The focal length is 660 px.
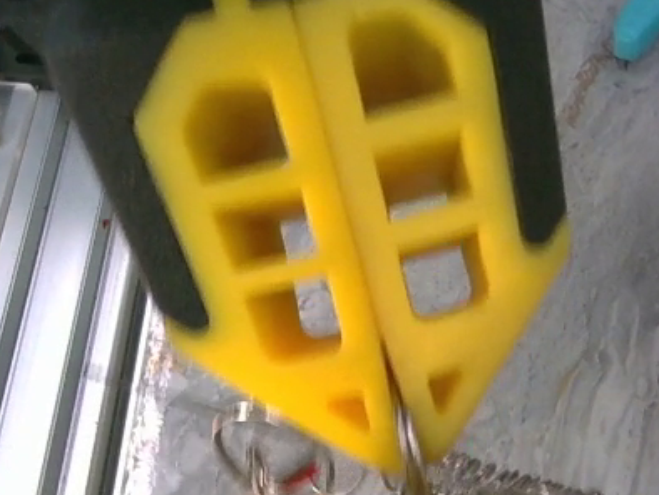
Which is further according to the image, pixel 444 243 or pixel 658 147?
pixel 658 147

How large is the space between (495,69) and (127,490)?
9.54 inches

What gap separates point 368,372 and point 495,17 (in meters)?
0.044

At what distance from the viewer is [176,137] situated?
0.247 ft

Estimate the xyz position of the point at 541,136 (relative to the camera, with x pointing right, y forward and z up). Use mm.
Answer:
(25, 75, 13)

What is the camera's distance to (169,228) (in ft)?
0.257

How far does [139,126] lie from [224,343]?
0.027m

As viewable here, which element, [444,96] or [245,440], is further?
[245,440]

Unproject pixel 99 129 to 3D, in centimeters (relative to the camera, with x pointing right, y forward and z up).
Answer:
(-2.5, 7.6, 1.3)

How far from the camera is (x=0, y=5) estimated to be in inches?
3.70

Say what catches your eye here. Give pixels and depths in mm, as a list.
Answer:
- keys (275, 485): 258 mm

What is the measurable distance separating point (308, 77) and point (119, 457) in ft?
0.769

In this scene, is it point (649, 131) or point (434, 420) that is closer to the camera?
point (434, 420)

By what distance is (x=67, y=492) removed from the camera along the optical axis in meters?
0.263

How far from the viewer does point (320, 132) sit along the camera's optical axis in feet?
0.244

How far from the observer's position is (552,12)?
349 millimetres

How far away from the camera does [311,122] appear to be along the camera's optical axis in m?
0.074

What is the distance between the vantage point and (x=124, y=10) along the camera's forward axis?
0.073 metres
